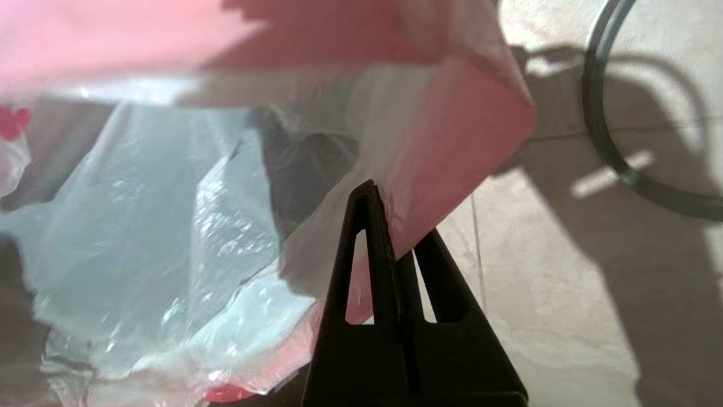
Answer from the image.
If you stretched a string from the point at (556, 55) straight to the point at (583, 356), how long would it be in mm? Answer in JSON. -> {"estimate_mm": 343}
Looking at this photo, is the point at (583, 356) or the point at (666, 187) farther from where the picture was taken? Answer in JSON. -> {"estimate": "point at (583, 356)"}
Which one is more distant from the lens: the point at (675, 54) or the point at (587, 356)? Answer in JSON. -> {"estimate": "point at (587, 356)"}
